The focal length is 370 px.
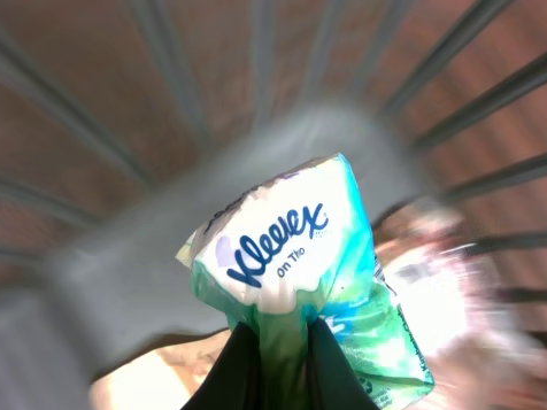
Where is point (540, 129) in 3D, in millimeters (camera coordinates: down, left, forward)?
(-31, -109, 149)

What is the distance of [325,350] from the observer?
74mm

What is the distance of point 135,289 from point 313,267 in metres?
0.154

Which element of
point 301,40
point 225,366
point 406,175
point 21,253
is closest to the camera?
point 225,366

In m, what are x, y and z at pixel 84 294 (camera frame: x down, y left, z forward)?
(0.049, 0.103, 0.205)

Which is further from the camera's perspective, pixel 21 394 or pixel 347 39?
pixel 21 394

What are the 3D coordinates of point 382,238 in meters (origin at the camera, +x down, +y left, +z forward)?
(0.019, -0.062, 0.212)

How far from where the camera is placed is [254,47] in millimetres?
144

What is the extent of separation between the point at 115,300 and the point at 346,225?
16.3 centimetres

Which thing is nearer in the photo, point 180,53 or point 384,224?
point 180,53

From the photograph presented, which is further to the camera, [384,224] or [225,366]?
[384,224]

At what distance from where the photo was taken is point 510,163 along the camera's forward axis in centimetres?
17.3

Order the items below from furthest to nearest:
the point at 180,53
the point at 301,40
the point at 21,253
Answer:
the point at 21,253 > the point at 301,40 > the point at 180,53

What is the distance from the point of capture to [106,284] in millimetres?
206

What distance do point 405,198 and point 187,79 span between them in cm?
13.9

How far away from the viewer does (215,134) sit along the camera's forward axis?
194mm

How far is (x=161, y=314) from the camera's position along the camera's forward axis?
20.5 cm

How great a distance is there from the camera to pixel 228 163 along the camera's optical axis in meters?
0.212

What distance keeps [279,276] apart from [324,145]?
0.489ft

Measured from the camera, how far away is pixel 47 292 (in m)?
0.204

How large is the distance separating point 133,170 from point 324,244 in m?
0.123

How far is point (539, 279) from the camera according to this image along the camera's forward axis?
194 millimetres

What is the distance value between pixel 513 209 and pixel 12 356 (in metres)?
0.274
